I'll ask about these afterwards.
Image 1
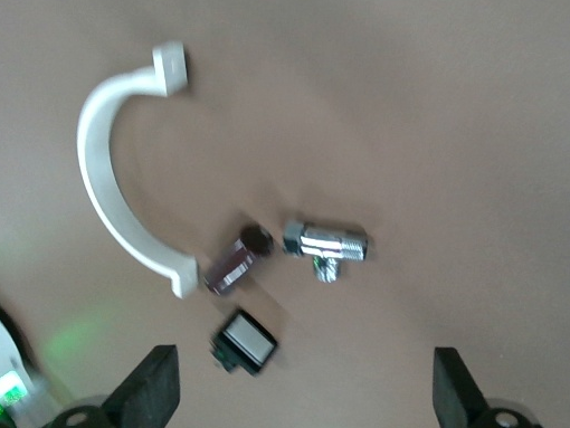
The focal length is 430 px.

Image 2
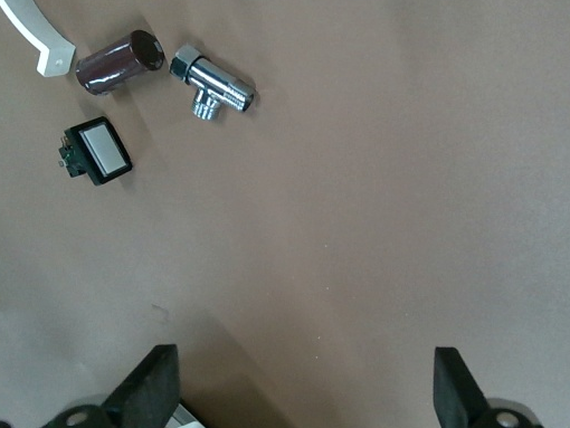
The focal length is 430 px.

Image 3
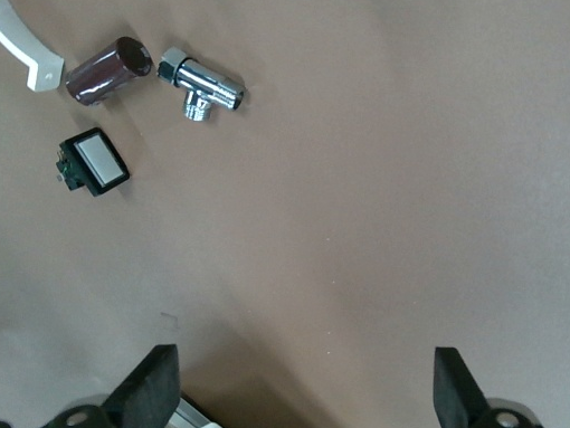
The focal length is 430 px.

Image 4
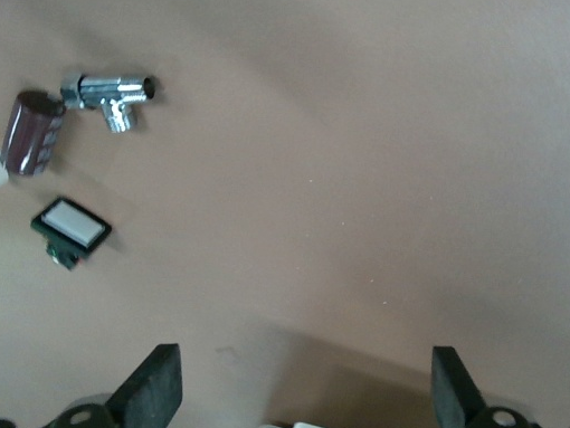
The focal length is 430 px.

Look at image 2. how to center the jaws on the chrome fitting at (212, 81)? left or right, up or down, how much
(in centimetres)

left: 7.3 centimeters, up: 13.7 centimeters

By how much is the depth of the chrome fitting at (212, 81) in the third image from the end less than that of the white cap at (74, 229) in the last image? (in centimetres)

4.9 centimeters

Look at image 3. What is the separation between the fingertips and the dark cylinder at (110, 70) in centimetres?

25.5 centimeters

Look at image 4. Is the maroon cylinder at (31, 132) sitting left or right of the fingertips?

left

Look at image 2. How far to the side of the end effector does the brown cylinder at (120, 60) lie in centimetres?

left: 13.9 centimeters

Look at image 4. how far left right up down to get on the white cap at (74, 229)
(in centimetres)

left: 19.9 centimeters, up: 2.8 centimeters

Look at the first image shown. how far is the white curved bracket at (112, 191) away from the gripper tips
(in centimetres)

27.6 centimeters

